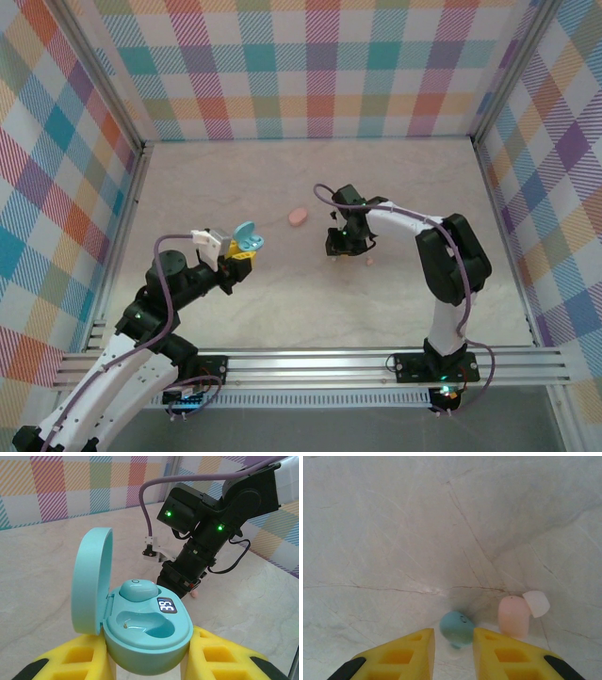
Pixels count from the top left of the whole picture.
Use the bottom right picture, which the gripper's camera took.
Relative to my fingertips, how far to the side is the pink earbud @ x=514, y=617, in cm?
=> right: 2.8 cm
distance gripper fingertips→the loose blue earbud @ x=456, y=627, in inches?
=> 0.2 in
